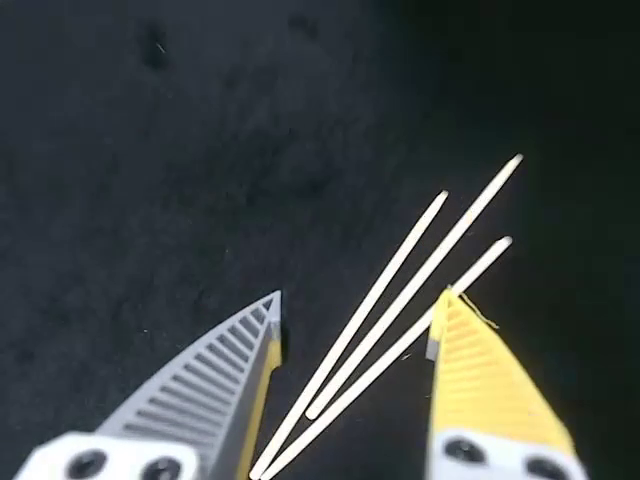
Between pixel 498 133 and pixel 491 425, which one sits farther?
pixel 498 133

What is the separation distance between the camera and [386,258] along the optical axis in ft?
0.88

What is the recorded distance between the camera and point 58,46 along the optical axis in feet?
0.93

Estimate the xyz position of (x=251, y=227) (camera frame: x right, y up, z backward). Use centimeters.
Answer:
(-3.4, 0.4, -26.9)

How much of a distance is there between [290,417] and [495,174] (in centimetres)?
18.8

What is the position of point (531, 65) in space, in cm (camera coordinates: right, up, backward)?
(14.3, 10.8, -29.4)

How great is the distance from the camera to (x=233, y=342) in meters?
0.11

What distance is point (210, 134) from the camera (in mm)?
277

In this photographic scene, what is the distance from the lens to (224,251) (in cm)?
26.7

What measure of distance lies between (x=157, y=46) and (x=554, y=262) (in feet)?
0.91

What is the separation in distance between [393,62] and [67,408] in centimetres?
28.0

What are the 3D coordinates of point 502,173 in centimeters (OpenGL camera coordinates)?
(11.9, 3.7, -28.0)

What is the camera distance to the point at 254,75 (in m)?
0.28

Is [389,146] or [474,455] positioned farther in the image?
[389,146]

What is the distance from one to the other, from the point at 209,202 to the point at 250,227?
0.094 feet

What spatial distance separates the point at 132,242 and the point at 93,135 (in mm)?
70

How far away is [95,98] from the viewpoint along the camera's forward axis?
279 mm

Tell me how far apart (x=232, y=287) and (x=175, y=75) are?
13.6 cm

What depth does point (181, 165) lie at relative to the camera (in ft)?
0.90

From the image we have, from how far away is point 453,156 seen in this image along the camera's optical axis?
28.1 centimetres

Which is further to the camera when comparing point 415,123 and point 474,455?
point 415,123
